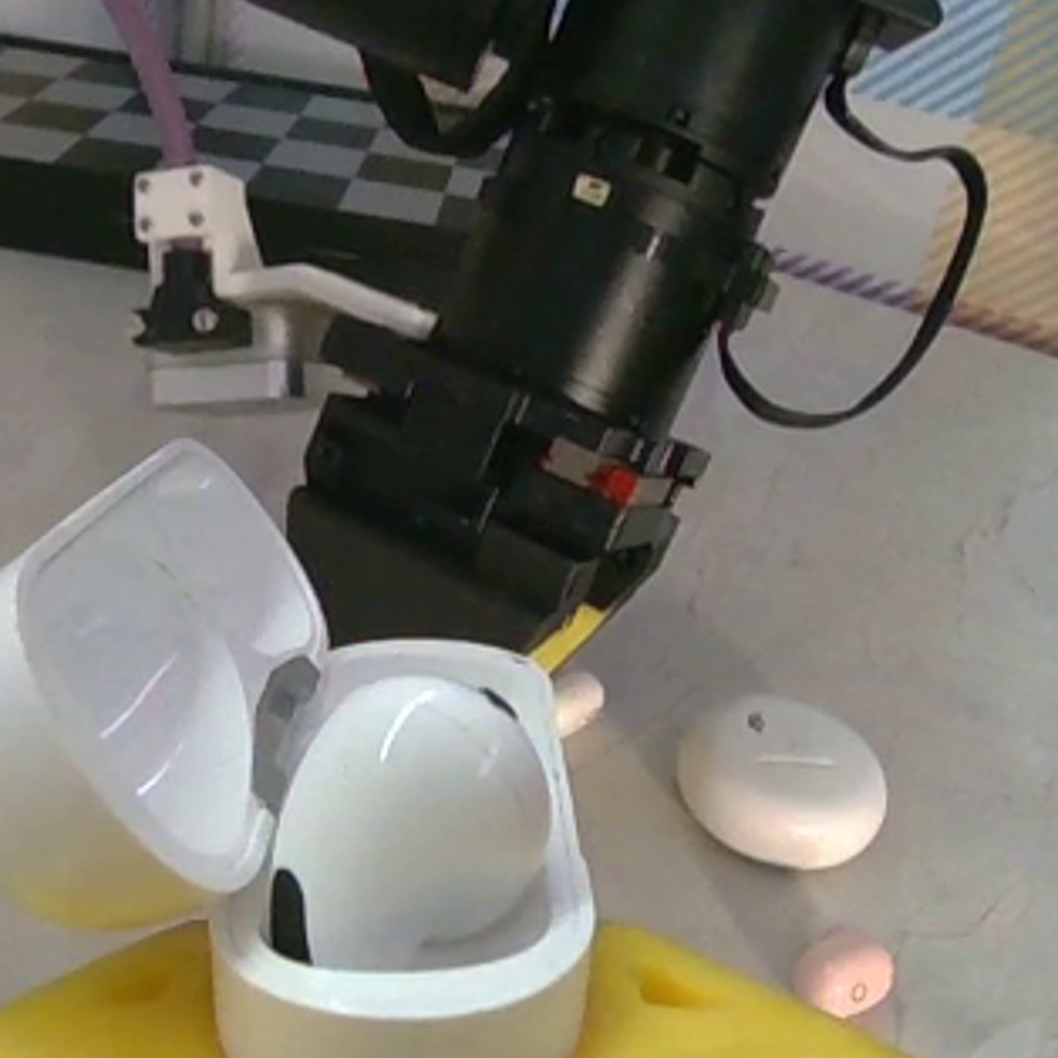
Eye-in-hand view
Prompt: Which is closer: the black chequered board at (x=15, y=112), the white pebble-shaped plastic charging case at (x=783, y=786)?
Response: the white pebble-shaped plastic charging case

